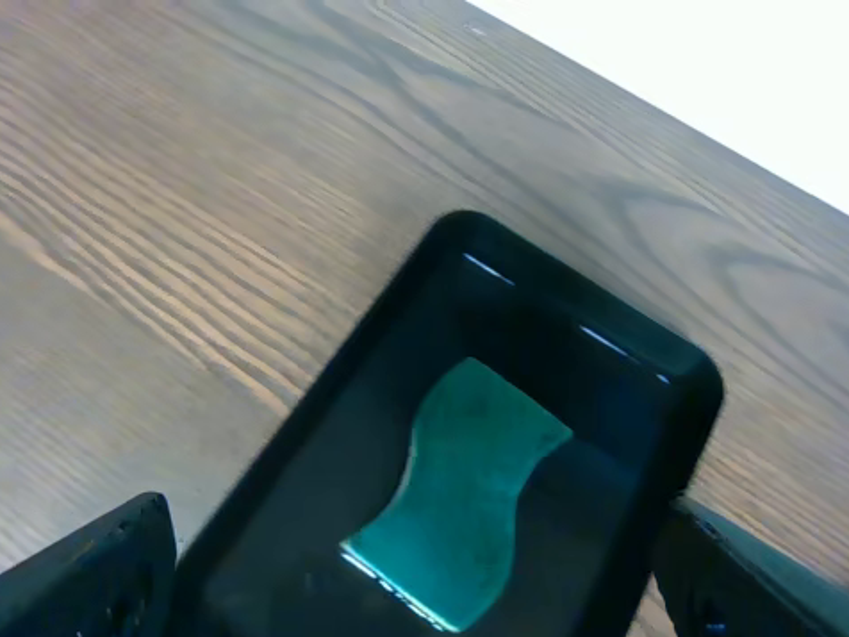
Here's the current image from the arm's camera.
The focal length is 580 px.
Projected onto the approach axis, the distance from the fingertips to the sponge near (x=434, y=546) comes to 12.7 centimetres.
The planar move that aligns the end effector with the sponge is 0.9 centimetres right and 14.3 centimetres down.
